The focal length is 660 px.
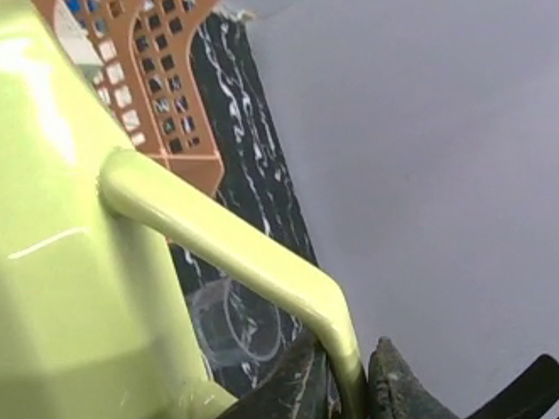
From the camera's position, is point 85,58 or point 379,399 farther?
point 85,58

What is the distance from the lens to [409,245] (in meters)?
0.918

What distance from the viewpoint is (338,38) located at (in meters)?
0.976

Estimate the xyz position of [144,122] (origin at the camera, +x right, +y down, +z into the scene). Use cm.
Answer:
(-10.9, -7.0, 56.6)

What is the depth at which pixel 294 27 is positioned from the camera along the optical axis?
101.0 cm

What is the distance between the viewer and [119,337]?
11.4 centimetres

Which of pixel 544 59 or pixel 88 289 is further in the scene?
pixel 544 59

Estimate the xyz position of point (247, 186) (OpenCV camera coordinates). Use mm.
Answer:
(-38, -27, 836)

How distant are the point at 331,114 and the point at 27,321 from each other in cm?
89.3

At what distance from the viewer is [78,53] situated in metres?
0.532

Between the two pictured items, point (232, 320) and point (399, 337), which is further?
point (399, 337)

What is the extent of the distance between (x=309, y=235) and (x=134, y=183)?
2.888 ft

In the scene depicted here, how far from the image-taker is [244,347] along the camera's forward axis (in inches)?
27.82

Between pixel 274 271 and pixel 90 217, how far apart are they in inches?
1.21

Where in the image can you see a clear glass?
(233,326)

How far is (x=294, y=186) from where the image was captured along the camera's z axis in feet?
3.282

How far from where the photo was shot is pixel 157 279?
123mm

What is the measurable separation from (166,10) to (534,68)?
0.476 m
